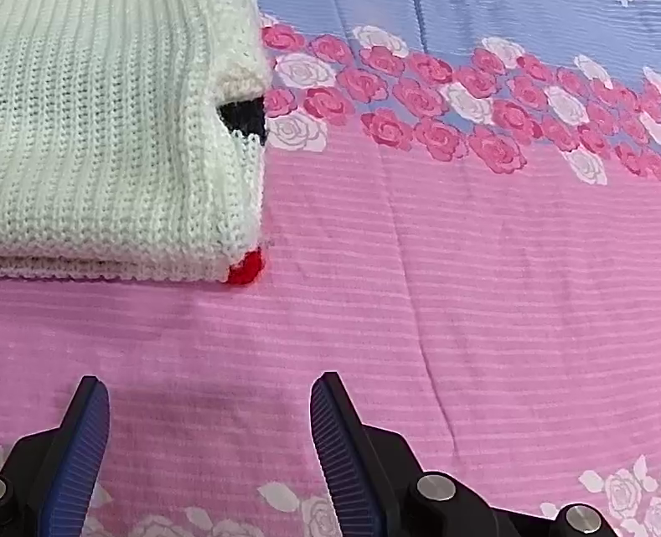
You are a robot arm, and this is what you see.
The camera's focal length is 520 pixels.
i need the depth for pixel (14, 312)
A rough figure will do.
19 centimetres

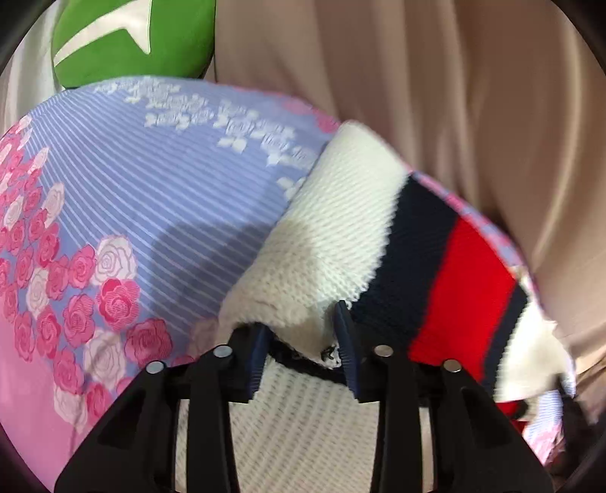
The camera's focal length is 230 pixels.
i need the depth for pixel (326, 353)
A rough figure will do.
11 centimetres

